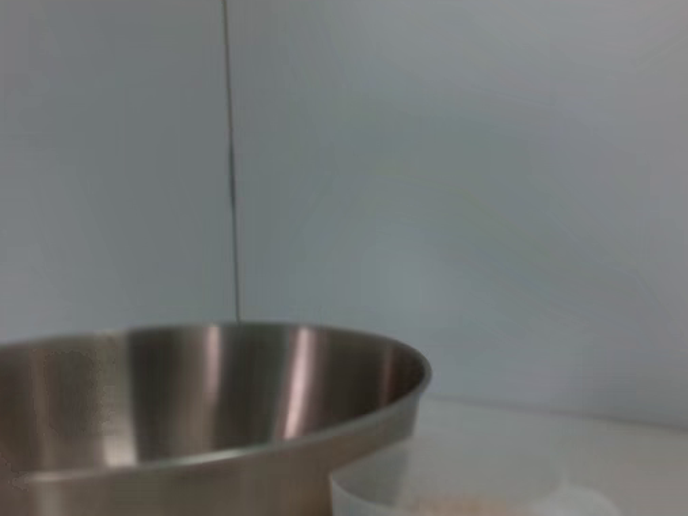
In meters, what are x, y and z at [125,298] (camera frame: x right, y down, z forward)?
(-0.205, 0.038, 0.789)

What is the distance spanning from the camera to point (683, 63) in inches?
19.70

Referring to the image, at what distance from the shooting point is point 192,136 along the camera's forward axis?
2.368 ft

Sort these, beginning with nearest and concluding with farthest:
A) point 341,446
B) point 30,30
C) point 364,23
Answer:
point 341,446, point 364,23, point 30,30

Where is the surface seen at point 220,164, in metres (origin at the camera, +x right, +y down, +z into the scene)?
(-0.105, -0.080, 0.708)

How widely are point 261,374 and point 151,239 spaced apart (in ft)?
1.149

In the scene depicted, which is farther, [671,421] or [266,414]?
[671,421]

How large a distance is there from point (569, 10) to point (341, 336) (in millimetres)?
276

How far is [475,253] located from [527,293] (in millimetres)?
47

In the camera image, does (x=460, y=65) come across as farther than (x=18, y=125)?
No

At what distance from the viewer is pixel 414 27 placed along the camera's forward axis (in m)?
0.594

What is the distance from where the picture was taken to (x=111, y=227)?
0.787m

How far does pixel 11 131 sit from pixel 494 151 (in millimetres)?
522

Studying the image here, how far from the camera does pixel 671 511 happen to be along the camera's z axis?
421 mm

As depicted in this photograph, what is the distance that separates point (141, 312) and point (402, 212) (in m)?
0.295

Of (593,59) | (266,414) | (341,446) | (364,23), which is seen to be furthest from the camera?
(364,23)

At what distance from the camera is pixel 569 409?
22.46 inches

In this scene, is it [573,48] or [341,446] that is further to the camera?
[573,48]

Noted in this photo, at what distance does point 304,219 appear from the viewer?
66.8cm

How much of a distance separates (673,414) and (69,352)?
37.6 cm

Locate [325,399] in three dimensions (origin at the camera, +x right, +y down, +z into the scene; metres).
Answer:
(-0.010, 0.073, 0.423)

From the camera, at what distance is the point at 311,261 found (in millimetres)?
670

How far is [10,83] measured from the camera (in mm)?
843
